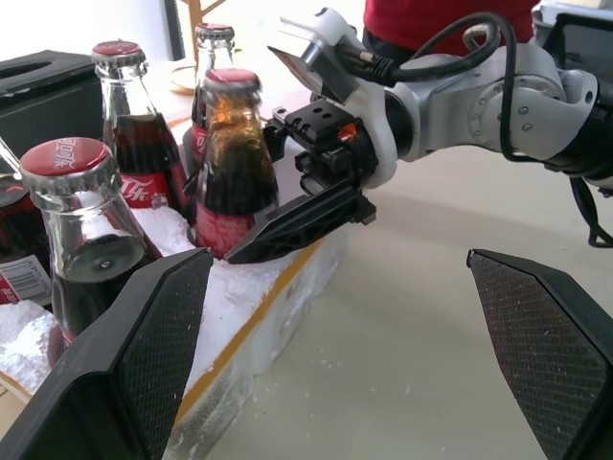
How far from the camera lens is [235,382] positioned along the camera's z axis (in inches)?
8.32

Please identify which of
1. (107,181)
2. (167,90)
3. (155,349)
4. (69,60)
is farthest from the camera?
(167,90)

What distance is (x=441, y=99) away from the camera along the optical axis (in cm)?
23.5

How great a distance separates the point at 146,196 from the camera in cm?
24.8

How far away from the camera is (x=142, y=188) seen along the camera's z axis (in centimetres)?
24.5

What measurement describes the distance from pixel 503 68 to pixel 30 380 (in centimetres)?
28.5

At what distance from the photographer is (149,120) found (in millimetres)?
236

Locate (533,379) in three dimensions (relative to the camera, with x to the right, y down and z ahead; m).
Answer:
(0.046, 0.030, 0.075)

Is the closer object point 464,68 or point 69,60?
point 464,68

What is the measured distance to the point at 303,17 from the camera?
0.191 m

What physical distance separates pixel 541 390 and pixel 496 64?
0.215 metres

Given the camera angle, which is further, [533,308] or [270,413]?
[270,413]

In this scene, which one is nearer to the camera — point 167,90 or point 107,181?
point 107,181

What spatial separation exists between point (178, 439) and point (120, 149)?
0.170 m

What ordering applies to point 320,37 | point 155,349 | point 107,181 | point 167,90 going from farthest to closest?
point 167,90 > point 320,37 > point 107,181 > point 155,349

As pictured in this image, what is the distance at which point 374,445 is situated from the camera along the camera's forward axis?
23.2 cm

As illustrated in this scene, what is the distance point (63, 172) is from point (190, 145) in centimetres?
19.3

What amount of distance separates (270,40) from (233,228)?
0.344 ft

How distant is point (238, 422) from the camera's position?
0.239 meters

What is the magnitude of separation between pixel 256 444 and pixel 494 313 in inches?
7.60

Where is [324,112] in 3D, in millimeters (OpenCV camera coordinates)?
(11, -73, 232)

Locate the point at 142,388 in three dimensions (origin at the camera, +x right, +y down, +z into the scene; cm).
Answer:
(-2.7, 2.6, 6.3)

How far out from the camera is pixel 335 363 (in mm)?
273
